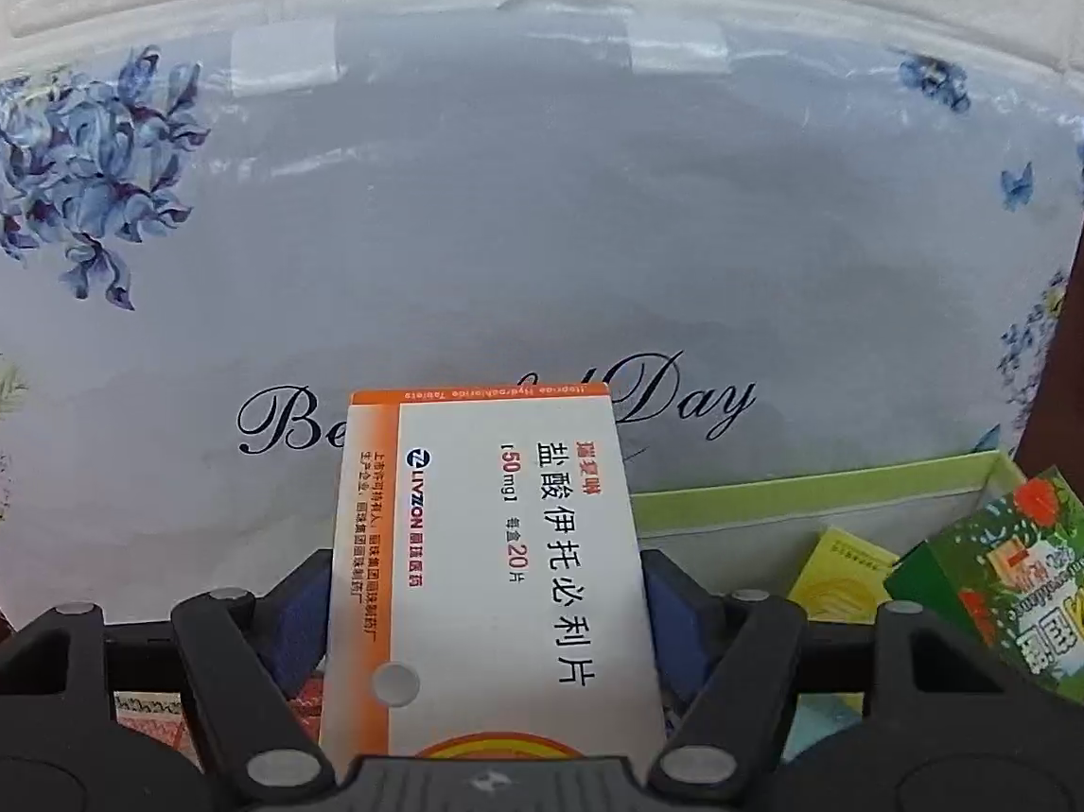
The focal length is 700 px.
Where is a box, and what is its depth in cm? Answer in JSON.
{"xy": [490, 629], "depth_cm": 12.5}
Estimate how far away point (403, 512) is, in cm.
14.1
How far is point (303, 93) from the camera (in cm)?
17.1
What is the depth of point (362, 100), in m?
0.174
